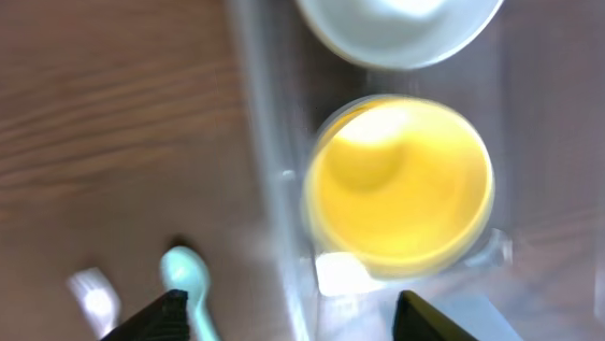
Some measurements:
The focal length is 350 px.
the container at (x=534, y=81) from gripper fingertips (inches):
10.6
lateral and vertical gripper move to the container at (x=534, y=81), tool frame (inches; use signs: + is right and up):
(7.3, 1.2)
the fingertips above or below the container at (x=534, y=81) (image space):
below
